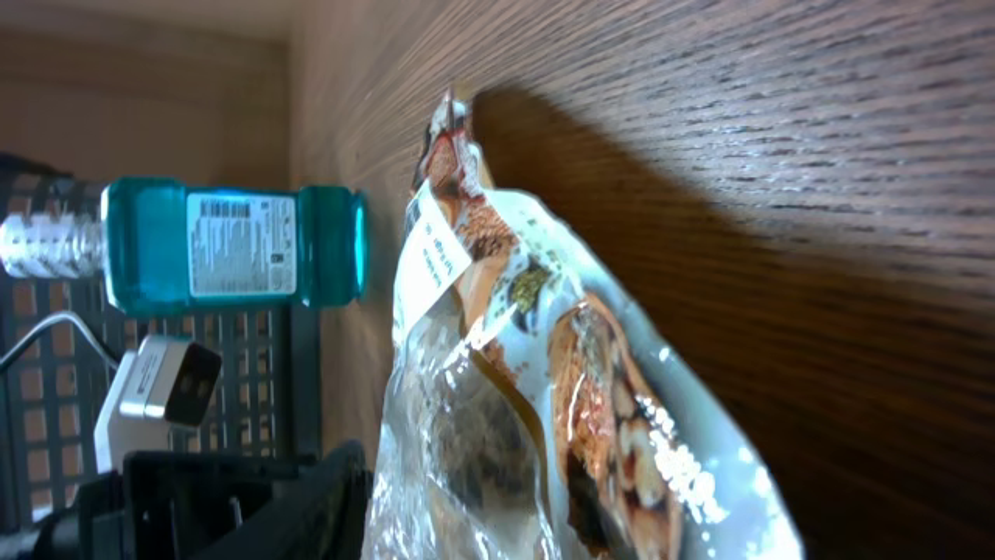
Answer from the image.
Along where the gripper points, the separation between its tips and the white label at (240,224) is 0.191 m.
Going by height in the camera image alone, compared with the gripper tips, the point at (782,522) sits lower.
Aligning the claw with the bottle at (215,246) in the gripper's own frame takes 0.152 m to the left and 0.026 m down.
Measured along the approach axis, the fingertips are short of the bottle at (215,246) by 0.182 m.
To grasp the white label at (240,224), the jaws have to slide left.
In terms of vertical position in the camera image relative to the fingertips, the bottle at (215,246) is further up.
